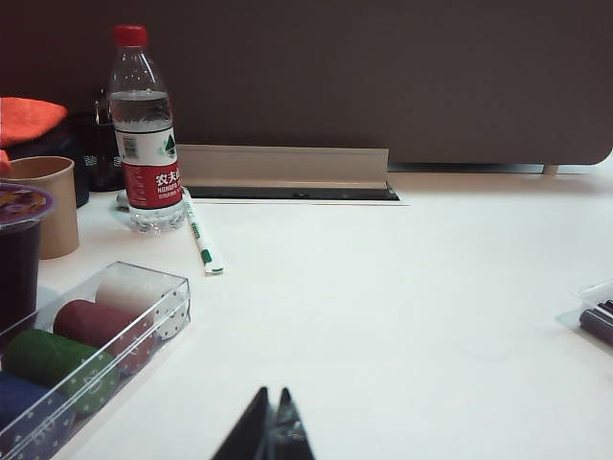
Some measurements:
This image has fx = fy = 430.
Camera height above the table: 0.241 m.
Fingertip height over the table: 0.165 m.
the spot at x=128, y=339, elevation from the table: 0.038 m.
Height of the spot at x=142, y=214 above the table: 0.026 m.
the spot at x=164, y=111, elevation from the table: 0.147 m.
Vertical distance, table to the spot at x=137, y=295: 0.042 m.
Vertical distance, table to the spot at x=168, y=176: 0.073 m.
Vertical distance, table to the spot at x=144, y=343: 0.024 m.
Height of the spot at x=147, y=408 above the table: 0.000 m.
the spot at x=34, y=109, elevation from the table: 0.125 m.
